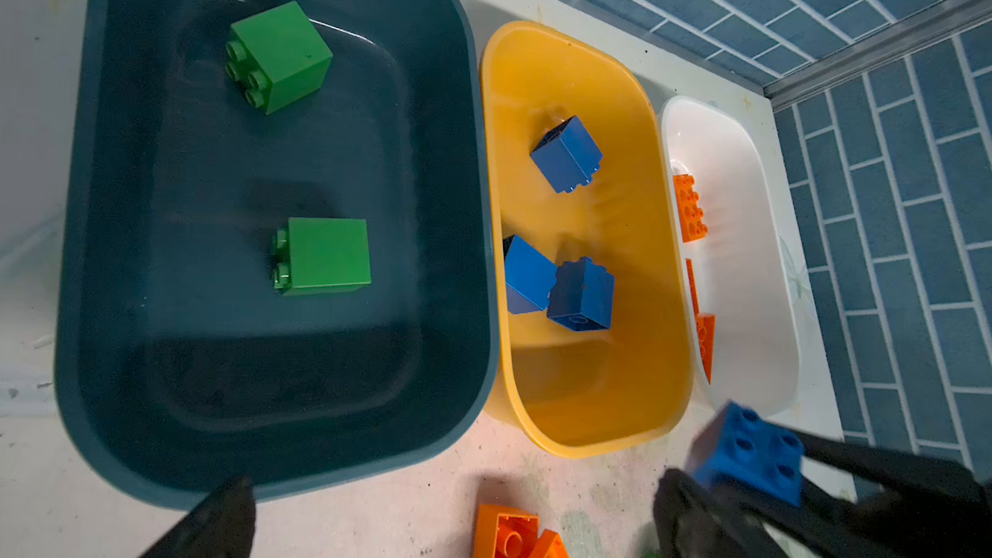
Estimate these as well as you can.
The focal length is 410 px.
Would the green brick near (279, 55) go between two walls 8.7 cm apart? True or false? True.
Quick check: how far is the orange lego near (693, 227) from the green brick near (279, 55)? 38.7 cm.
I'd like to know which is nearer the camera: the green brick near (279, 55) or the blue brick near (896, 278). The green brick.
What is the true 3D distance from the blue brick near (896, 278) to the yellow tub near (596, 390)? 51.7 cm.
